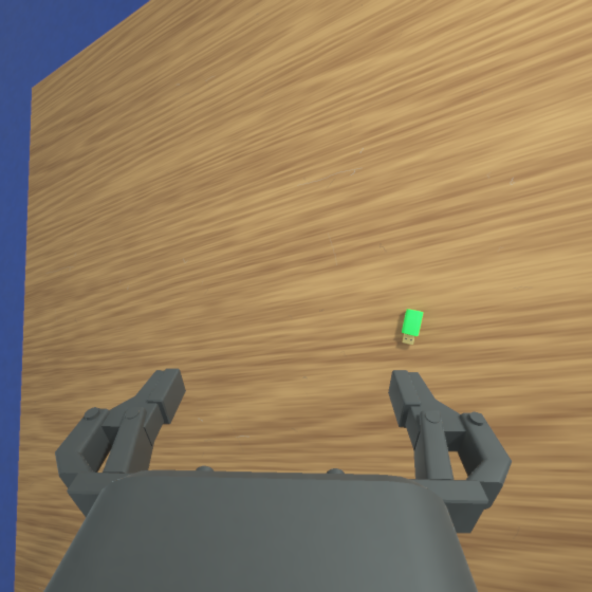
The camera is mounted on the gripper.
How far is the plug at <411, 326> from me, looking through this camera? Report lengths in meters.
0.213
which one closer to camera, the spot at <561, 392> or the spot at <180, 437>?
spot at <561, 392>
Please tell me the depth of the spot at <370, 61> as seen from the camera. Report lengths in meters.
0.258
How far apart are the plug at <411, 326> and the spot at <370, 61> in real space, point to point? Report lengths in meters.
0.232
Distance of the spot at <87, 295> from the lens? Report lengths in meters.
0.368
How far is the spot at <363, 411> from me, looking through this camera? Report lengths in meters.
0.226
Which object has the greater depth, the spot at <382, 270> or the spot at <220, 432>?
spot at <220, 432>
